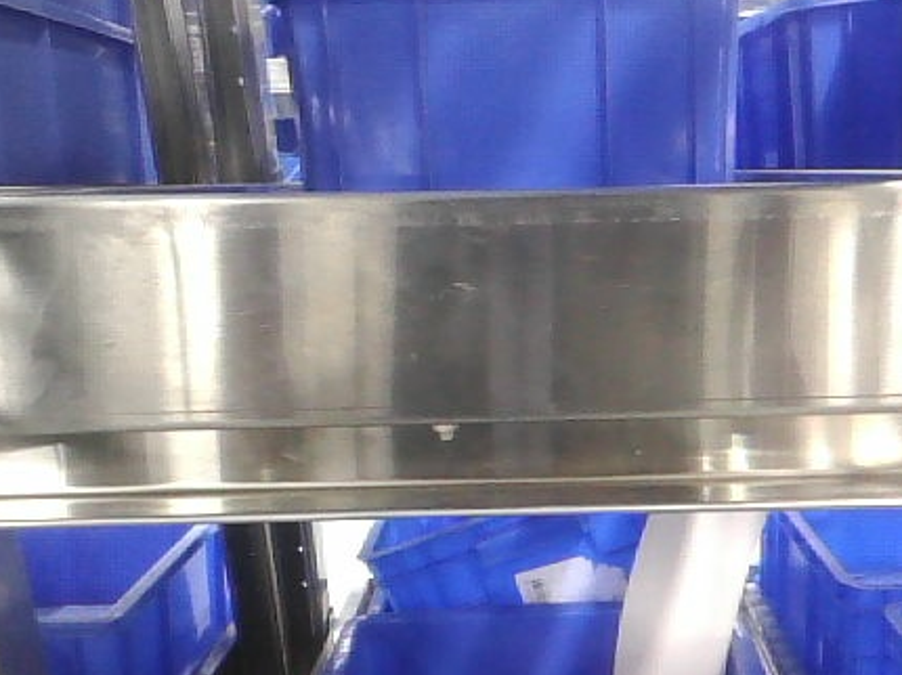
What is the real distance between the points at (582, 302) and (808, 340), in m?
0.07
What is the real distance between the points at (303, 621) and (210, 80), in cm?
63.3
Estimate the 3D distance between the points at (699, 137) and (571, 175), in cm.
10.1
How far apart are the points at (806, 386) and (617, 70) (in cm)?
53.4
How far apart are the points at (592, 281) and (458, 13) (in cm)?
54.3
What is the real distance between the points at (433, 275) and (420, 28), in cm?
53.5
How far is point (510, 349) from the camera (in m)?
0.31
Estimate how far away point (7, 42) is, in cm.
82.1
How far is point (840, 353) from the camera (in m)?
0.31
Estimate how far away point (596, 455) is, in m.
0.35
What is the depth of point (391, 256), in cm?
30.3
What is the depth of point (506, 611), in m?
0.96
